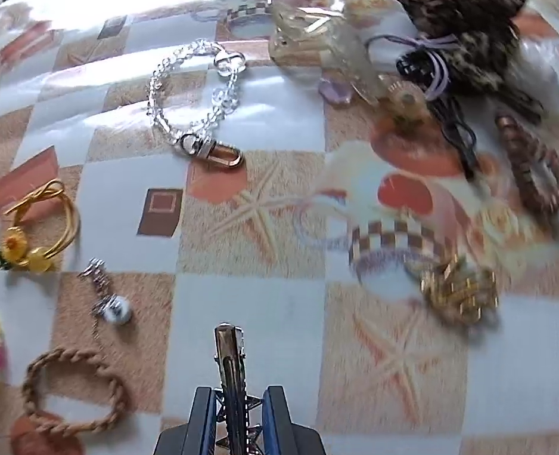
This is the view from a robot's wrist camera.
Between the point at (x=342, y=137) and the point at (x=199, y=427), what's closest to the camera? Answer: point at (x=199, y=427)
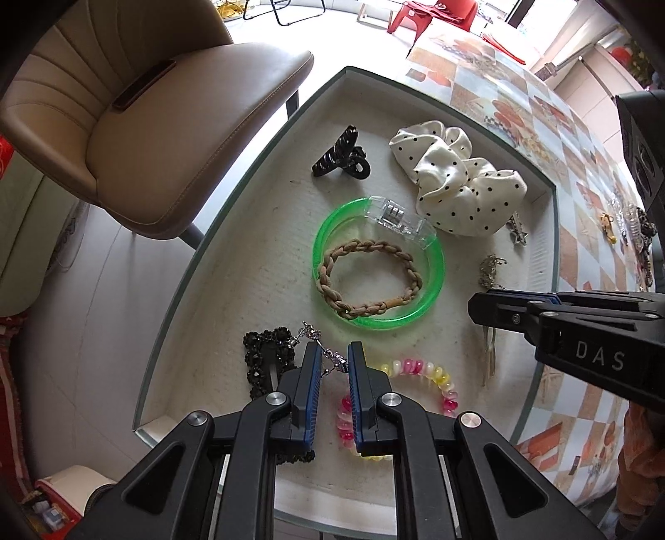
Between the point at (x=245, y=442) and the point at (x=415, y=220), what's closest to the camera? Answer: point at (x=245, y=442)
